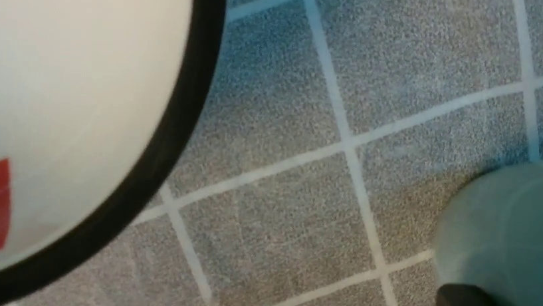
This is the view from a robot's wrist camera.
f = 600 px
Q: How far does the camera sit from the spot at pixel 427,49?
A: The spot at pixel 427,49 sits about 0.151 meters away.
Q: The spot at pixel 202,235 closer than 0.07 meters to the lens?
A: No
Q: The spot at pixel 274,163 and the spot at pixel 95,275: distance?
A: That's roughly 0.055 meters.
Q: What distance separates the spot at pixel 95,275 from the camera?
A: The depth is 0.154 meters.
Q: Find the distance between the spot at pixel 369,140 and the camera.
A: The depth is 0.155 meters.
